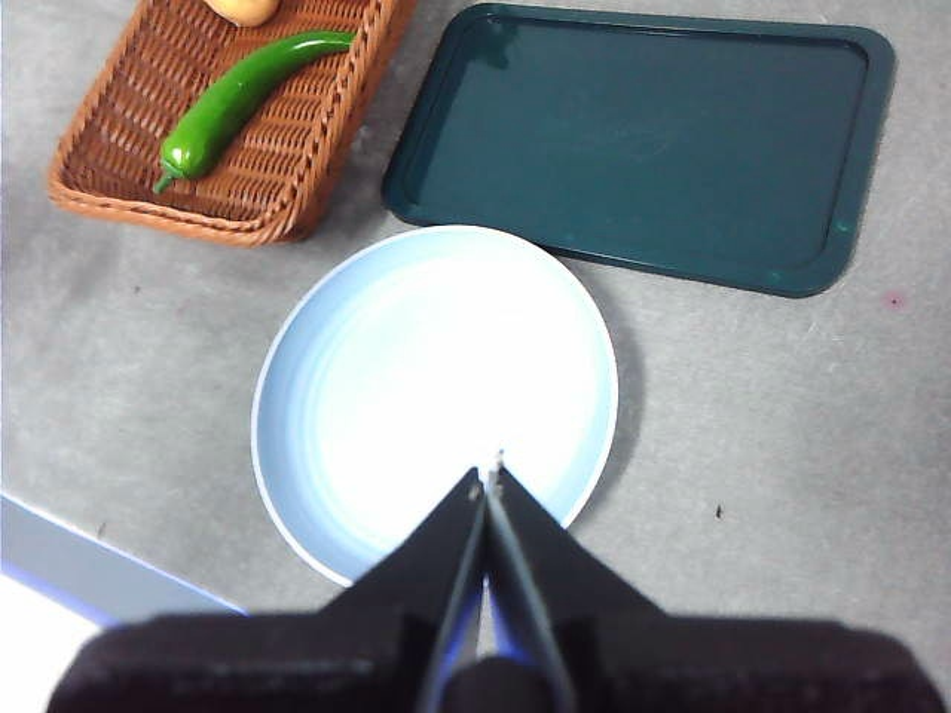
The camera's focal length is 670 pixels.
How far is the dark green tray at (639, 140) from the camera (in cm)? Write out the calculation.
Actual span ≈ 27.1 cm
Edge pixels: (420, 87), (873, 171)
Span in pixels = √((873 - 420)² + (171 - 87)²) = 461 px
Depth = focal length × actual span / span in pixels = 670 × 27.1 / 461 = 39.4 cm
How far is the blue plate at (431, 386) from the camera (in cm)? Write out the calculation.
Actual span ≈ 19.8 cm
Edge pixels: (251, 441), (611, 346)
Span in pixels = √((611 - 251)² + (441 - 346)²) = 372 px
Depth = focal length × actual span / span in pixels = 670 × 19.8 / 372 = 35.7 cm
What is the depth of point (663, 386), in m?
0.340
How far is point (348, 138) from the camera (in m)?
0.423
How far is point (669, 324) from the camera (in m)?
0.349
